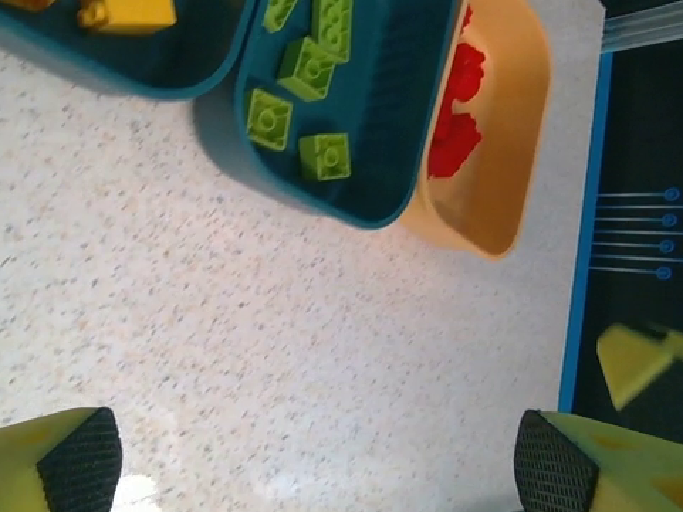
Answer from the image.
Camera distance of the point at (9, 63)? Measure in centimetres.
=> 26.6 cm
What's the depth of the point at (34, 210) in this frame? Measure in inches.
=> 11.0 in
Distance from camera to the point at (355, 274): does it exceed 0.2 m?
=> yep
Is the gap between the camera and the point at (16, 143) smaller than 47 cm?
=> yep
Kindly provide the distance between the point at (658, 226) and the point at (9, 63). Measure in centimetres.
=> 79.8 cm
